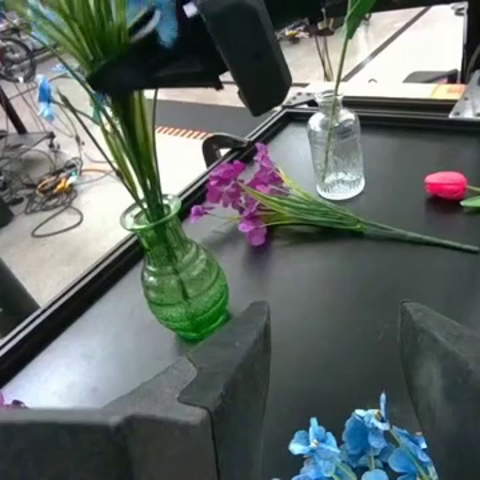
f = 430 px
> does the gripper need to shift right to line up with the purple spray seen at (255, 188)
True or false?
false
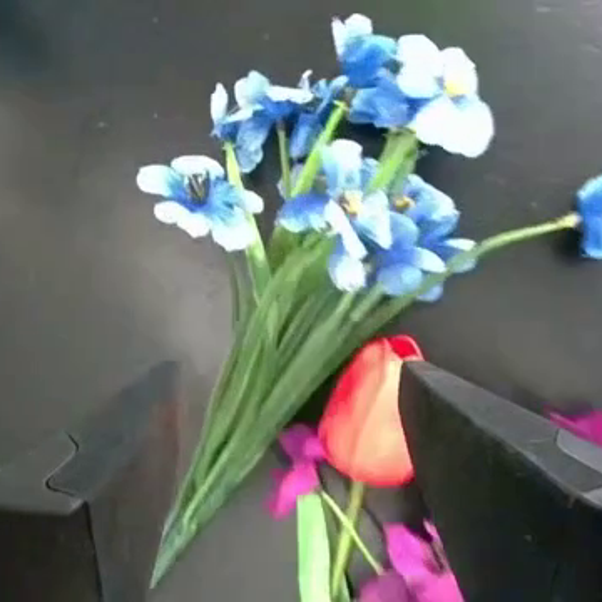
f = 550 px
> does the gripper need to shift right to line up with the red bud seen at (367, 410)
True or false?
true
